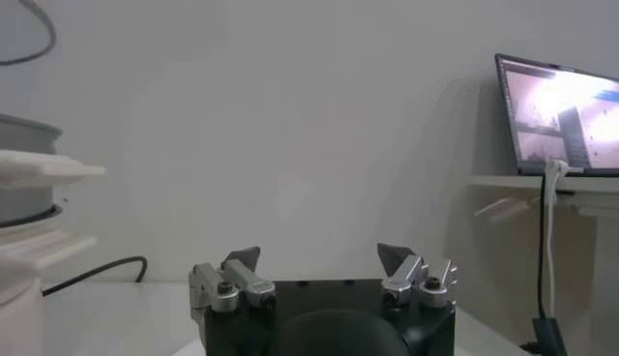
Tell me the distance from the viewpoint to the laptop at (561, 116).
It's 69.3 cm away.
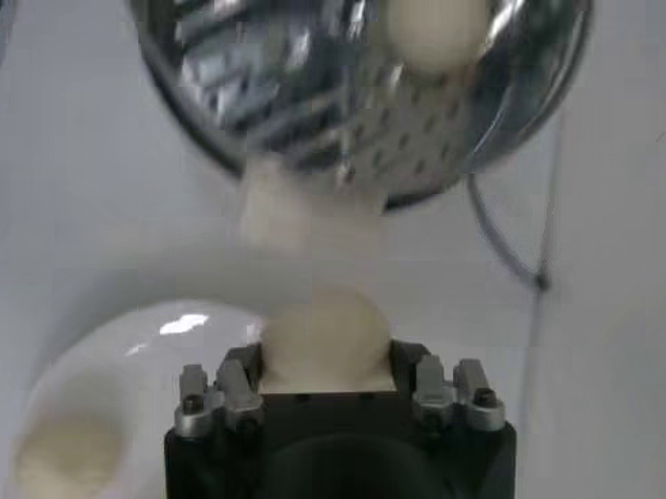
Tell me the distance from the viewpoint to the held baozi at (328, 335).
It's 22.5 cm away.
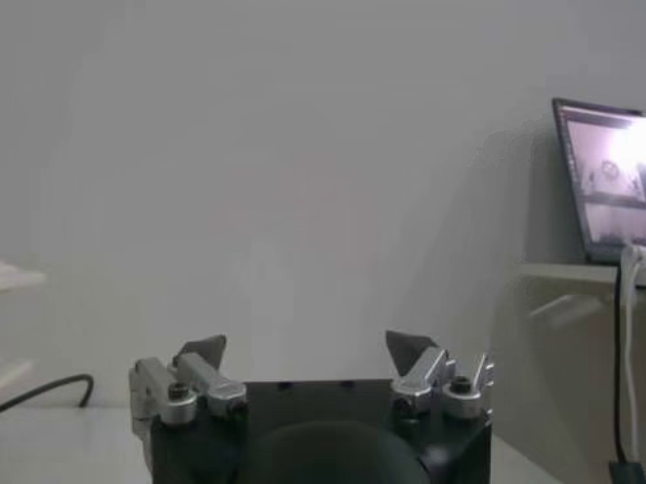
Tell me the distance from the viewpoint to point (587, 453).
It's 76.4 cm away.
